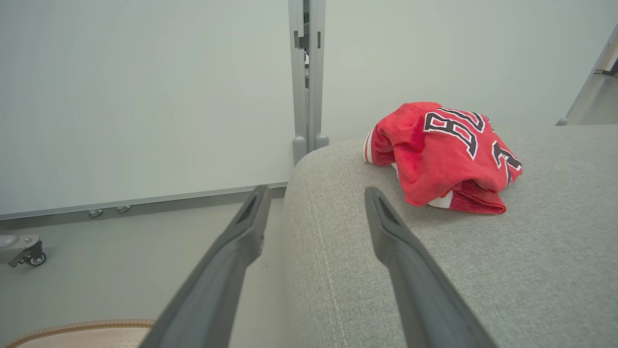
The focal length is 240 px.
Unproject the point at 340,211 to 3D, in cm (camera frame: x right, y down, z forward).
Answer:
(3.8, 4.6, 28.3)

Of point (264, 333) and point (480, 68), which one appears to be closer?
point (264, 333)

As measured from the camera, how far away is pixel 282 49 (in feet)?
1.805

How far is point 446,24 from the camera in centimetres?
57.9

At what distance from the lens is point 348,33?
21.84 inches

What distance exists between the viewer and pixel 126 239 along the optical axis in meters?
0.671

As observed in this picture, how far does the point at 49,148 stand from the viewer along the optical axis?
0.570 metres

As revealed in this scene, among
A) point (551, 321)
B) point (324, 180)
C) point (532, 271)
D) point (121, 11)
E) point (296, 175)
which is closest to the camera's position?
point (551, 321)

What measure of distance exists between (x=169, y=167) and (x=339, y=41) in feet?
1.847

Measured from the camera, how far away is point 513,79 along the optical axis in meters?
0.697

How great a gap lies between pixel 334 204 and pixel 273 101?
16.08 inches

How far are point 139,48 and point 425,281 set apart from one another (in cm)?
65.9

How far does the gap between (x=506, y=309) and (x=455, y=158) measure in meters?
0.123

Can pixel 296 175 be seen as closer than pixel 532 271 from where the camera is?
No

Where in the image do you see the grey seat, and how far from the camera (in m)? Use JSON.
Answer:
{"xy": [530, 271], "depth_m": 0.191}

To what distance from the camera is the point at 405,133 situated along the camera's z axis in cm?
25.7

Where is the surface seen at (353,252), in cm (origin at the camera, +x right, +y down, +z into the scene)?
(4.5, 7.9, 23.8)

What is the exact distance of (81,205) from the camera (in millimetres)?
678
